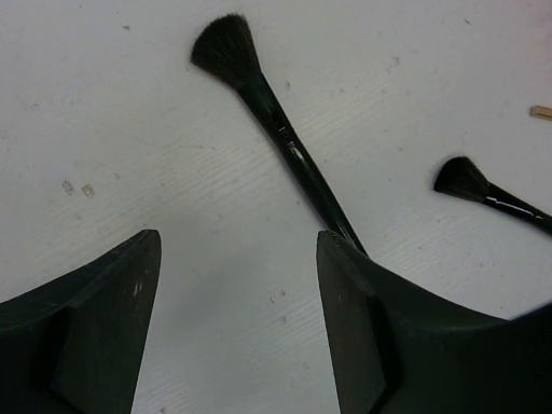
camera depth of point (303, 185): 25 cm
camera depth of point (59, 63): 23 cm
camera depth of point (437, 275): 27 cm
